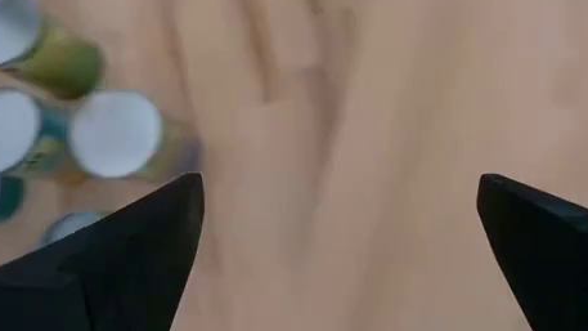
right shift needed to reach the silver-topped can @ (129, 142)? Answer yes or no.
No.
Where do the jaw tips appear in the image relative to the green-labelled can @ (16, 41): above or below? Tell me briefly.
The jaw tips appear below the green-labelled can @ (16, 41) in the image.
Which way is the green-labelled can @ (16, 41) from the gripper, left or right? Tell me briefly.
The green-labelled can @ (16, 41)? left.
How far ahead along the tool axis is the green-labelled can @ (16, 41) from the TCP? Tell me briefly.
Approximately 231 mm.
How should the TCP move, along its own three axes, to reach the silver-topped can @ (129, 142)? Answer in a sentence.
It's 142 mm left, 67 mm down and 182 mm forward in the gripper's frame.
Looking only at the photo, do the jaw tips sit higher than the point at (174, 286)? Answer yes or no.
Yes.
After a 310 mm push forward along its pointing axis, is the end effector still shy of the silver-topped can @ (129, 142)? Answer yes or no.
No.
